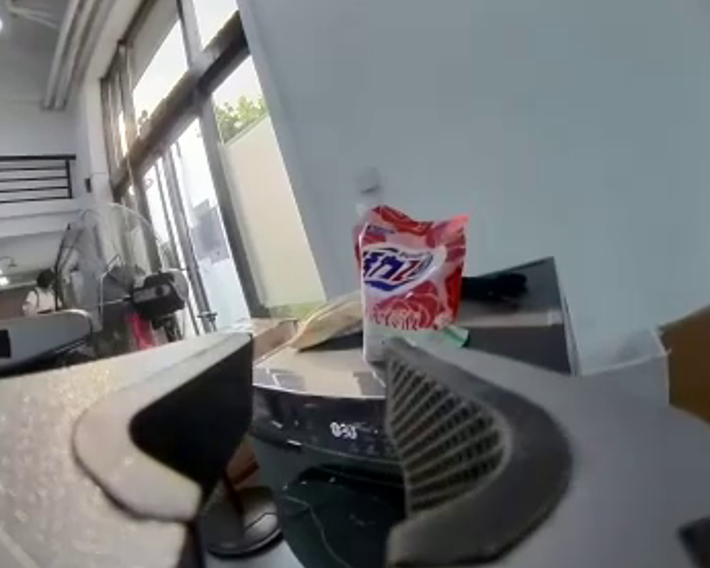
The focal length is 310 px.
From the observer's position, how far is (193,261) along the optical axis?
2.66 m

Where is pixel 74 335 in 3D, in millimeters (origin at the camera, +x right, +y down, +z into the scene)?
(-197, 51, 180)

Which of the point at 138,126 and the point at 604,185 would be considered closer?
the point at 604,185

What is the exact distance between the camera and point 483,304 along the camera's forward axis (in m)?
0.58

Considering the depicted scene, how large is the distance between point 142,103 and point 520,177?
3.79 metres

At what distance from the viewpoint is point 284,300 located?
210.1 centimetres

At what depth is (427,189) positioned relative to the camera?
1044mm

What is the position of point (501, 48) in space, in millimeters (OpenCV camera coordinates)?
(492, -703, 746)

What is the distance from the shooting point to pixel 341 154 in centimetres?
117.3

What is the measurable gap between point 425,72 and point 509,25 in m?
0.32

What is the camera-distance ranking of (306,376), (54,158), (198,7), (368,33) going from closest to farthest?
(306,376), (368,33), (198,7), (54,158)

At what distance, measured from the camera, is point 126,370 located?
0.228ft

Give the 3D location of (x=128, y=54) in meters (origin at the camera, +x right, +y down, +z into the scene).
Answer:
(-2.965, -2.797, 2.619)

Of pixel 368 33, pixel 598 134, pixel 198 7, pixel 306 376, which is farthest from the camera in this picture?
pixel 198 7

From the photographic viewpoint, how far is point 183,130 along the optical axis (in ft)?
7.50

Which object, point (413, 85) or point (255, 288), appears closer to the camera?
point (413, 85)

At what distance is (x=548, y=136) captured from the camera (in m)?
0.79

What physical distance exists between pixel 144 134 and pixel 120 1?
186.1 cm

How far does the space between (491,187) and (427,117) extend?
32.3cm

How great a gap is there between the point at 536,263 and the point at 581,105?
0.52 metres

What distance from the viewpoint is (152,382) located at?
0.07 m

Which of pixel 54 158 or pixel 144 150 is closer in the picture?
pixel 144 150

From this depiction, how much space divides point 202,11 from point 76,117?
3624 millimetres
